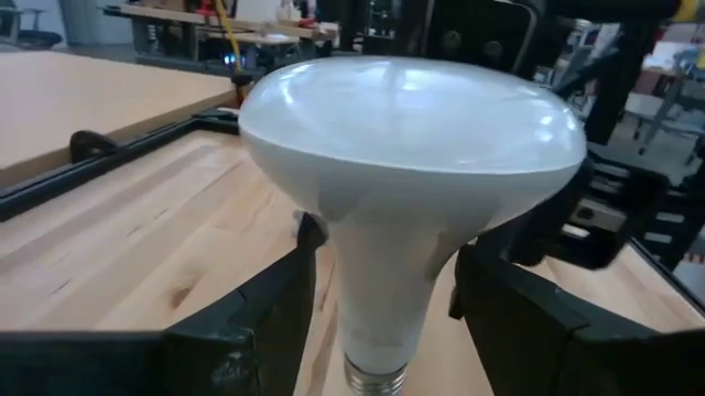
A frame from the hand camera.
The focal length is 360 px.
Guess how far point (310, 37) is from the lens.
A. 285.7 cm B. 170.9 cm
B. 170.9 cm
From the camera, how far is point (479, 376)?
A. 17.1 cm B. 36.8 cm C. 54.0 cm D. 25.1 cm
D. 25.1 cm
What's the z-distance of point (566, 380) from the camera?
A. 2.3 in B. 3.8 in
A. 2.3 in
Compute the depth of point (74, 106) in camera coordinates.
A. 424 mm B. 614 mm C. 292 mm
B. 614 mm
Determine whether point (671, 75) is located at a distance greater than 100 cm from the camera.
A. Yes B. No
A. Yes
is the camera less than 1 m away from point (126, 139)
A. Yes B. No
A. Yes
